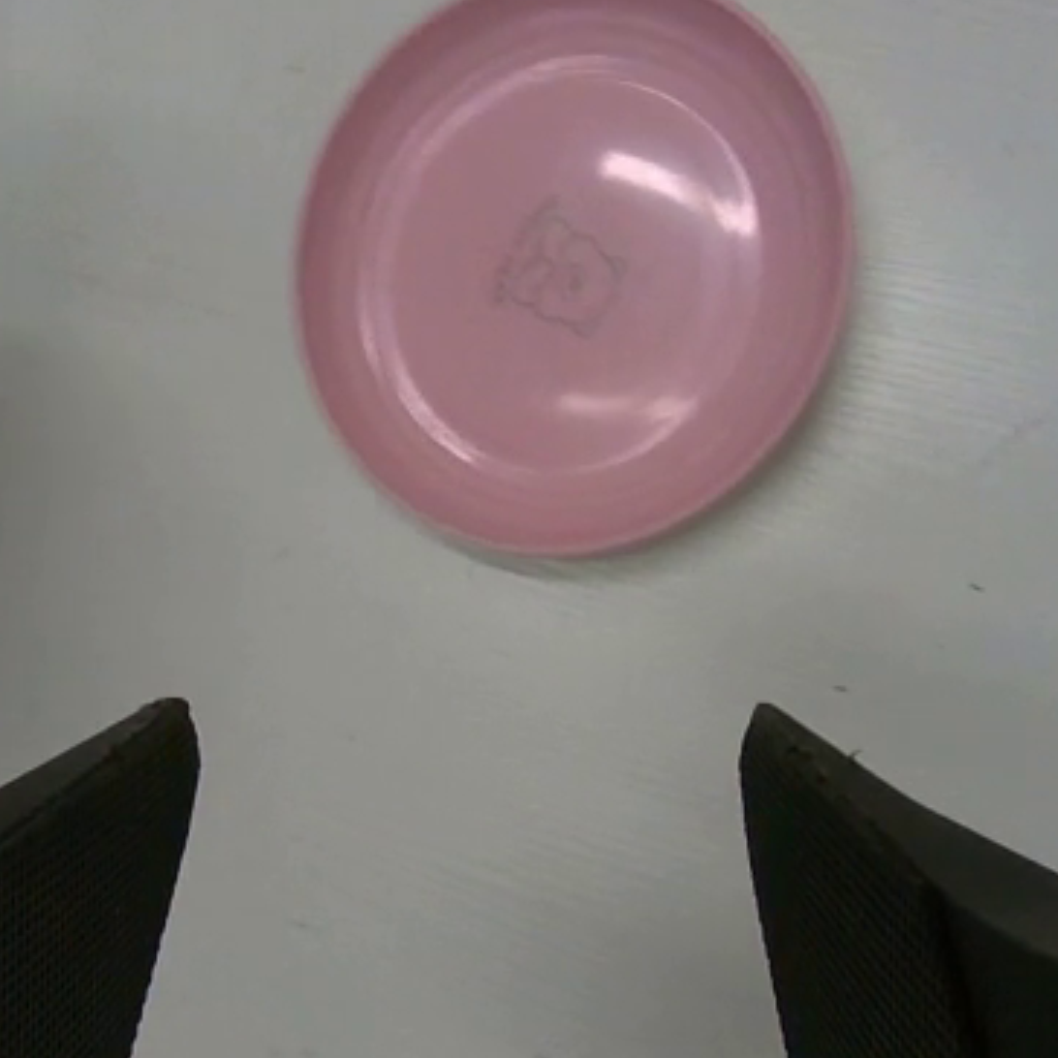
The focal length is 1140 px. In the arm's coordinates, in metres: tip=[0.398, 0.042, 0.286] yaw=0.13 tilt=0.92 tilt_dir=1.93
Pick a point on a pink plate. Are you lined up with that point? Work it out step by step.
Pink plate: pixel (576, 260)
Going straight down, the gripper lands at: (713, 642)
Gap right in the picture: about -0.050 m
Gap up in the picture: about 0.140 m
Picture right, in the arm's axes = (cos(yaw), sin(yaw)) = (cos(0.13), sin(0.13)) = (0.992, 0.130)
Picture up, in the arm's axes = (-sin(yaw), cos(yaw)) = (-0.130, 0.992)
Move = gap right * picture right + gap up * picture up = -0.050 * (0.992, 0.130) + 0.140 * (-0.130, 0.992) = (-0.068, 0.132) m
Goal = tip + move = (0.398, 0.042) + (-0.068, 0.132) = (0.330, 0.174) m
Distance to move = sqrt((-0.068)^2 + 0.132^2) = 0.148 m
Lined up (within 0.02 m)? 0.148 >= 0.02, so no
